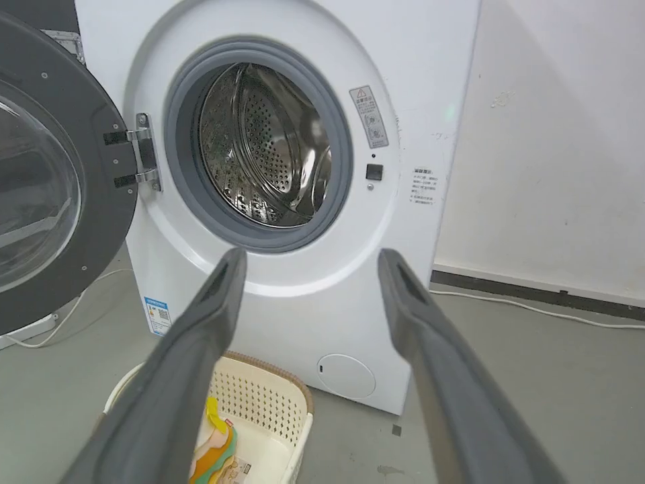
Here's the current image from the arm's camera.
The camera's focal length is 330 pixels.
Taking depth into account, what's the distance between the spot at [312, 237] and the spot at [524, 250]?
Best guess: 71.6 centimeters.
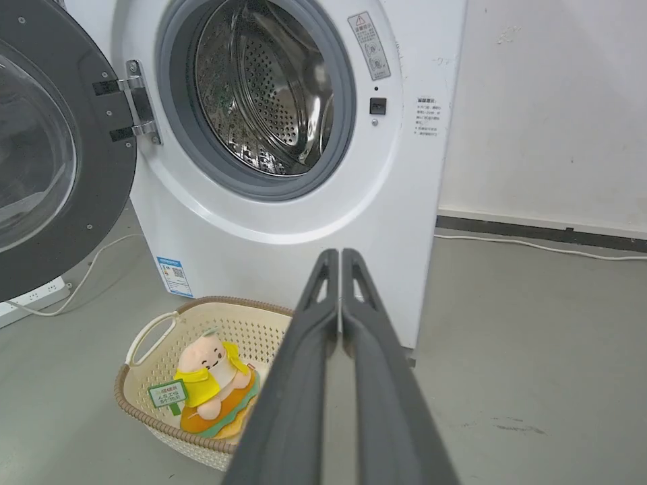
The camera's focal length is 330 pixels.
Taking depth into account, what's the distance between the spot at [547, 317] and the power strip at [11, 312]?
Best guess: 130.6 centimeters.
